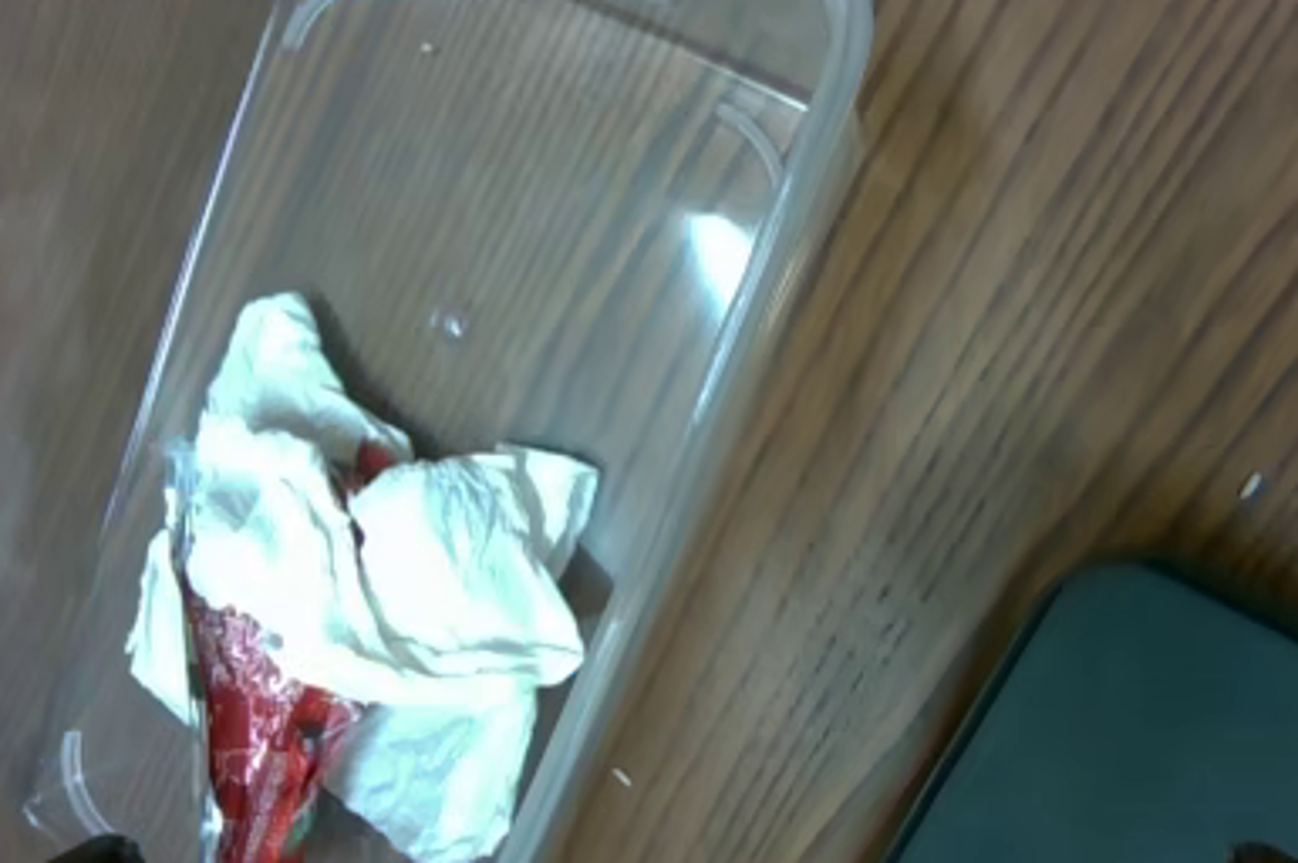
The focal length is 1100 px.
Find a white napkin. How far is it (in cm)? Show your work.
Location: (419, 621)
Edge pixels: (193, 482), (539, 686)
Apparent size = √((539 - 193)² + (686 - 482)²) = 402 px
Real size ≈ 9.9 cm
Depth = focal length · real size / apparent size = 1100 · 9.9 / 402 = 27.1 cm
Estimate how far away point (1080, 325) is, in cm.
24.5
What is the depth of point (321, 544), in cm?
26.3
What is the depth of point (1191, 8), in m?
0.23
